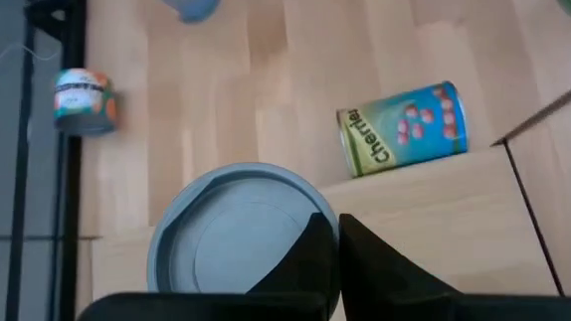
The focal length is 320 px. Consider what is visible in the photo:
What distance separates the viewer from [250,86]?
380 millimetres

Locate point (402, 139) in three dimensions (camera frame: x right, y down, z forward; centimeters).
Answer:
(9.5, -1.7, 25.6)

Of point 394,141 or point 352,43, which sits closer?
point 394,141

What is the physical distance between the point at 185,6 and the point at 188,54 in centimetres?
5.4

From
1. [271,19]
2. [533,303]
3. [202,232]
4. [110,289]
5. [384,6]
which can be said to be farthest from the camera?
[271,19]

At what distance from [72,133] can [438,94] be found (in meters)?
0.413

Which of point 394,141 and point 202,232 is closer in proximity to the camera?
point 202,232

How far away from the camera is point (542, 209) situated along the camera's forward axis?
0.268 metres

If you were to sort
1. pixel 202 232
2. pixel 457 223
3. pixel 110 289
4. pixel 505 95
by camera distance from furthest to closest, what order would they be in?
pixel 110 289 > pixel 505 95 > pixel 457 223 > pixel 202 232

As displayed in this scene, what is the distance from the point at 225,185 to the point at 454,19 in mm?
328

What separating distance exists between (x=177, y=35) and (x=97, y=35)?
13.1 centimetres

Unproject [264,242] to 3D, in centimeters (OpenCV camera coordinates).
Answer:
(-0.7, 2.9, 11.2)

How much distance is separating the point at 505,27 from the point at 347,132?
0.207 meters

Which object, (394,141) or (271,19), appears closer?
(394,141)

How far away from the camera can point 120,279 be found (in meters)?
0.321

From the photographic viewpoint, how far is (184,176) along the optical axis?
0.378m

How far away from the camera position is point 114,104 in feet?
1.344

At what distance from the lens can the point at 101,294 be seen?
12.73 inches

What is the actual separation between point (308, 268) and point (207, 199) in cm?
6.3

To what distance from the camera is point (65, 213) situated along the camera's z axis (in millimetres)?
394

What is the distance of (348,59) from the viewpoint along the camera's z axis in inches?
13.89

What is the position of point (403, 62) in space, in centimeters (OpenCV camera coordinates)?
(12.4, -10.3, 33.5)

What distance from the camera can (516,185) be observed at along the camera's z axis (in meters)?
0.240
